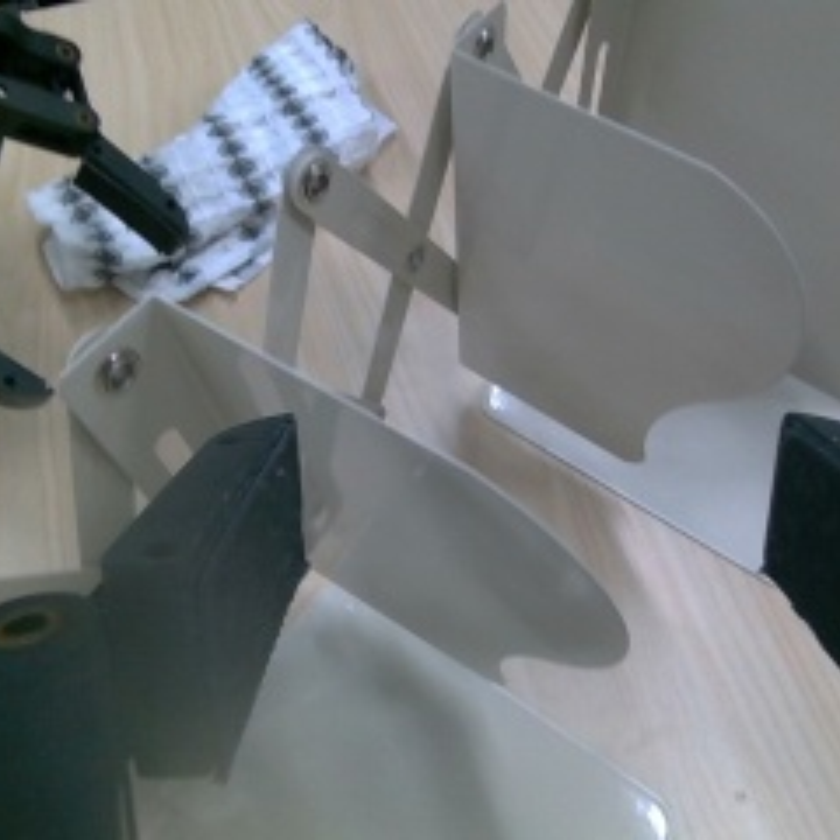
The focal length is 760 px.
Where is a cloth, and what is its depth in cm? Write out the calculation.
Location: (292, 106)
Edges: (63, 285), (359, 99)
Apparent span = sqrt((359 - 63)^2 + (285 - 99)^2) = 350 px
Actual span ≈ 15.4 cm
Distance = focal length * actual span / apparent span = 760 * 15.4 / 350 = 33.4 cm
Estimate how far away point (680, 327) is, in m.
0.200
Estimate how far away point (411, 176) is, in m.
0.369
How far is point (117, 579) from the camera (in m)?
0.068
